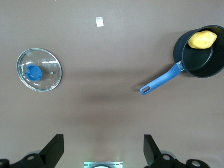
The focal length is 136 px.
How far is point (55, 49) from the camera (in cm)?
50.7
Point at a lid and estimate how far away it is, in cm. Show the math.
Pixel: (45, 79)
Endpoints: (17, 70), (61, 70)
Apparent span = 61 - 17 = 44 px
Real span ≈ 17.0 cm
Depth = focal length · real span / apparent span = 136 · 17.0 / 44 = 52.5 cm
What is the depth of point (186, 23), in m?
0.49
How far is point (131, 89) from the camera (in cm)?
55.9
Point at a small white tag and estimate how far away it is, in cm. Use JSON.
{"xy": [99, 22], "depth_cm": 48.4}
